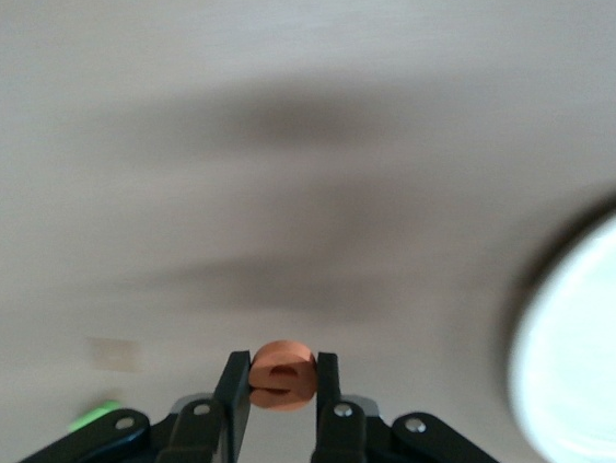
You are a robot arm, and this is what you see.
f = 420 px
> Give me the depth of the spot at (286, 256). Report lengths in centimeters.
23cm.
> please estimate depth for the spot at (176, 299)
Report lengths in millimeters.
243mm.
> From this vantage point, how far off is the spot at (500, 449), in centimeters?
27cm.
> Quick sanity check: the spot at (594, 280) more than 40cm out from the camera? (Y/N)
N.
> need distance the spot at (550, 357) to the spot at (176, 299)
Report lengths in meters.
0.22m.
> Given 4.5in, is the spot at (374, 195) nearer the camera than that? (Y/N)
N.
